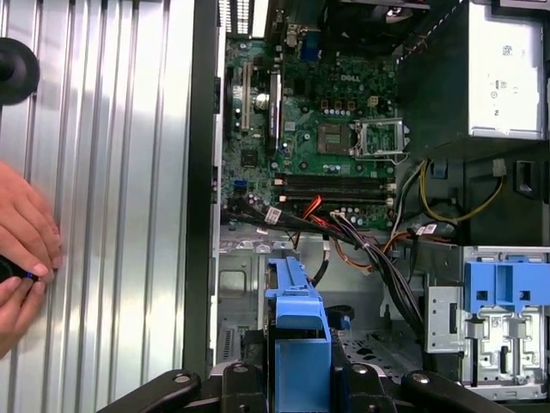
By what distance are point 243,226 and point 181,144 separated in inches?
5.32

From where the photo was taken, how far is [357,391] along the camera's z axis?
0.095m

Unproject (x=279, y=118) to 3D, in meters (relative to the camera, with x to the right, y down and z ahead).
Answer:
(0.007, -0.102, 0.378)

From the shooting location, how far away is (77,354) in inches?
16.96

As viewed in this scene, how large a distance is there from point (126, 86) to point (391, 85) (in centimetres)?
35.3

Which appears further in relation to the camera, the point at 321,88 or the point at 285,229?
the point at 321,88

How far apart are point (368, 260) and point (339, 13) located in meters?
0.302

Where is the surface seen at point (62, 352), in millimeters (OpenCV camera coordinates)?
(-268, 181, 429)

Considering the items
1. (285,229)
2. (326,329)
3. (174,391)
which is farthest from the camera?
(285,229)

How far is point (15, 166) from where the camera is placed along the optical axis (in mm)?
428

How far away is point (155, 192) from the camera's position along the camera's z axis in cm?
44.2

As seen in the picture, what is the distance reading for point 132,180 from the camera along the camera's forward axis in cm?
44.1

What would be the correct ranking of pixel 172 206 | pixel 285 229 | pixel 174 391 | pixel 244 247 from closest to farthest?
pixel 174 391, pixel 244 247, pixel 285 229, pixel 172 206

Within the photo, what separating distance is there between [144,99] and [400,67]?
0.345m

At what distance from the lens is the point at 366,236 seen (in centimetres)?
45.4

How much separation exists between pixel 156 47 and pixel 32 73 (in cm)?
15.9

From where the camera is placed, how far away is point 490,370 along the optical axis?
1.040 ft

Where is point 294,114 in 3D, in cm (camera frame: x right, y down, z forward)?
(2.8, -12.6, 44.8)

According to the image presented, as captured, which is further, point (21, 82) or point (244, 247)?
point (21, 82)

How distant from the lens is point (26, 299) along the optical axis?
1.296 ft

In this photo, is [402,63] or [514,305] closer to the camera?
[514,305]

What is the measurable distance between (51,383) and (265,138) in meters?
0.413

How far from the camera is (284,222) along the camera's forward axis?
37.2 cm
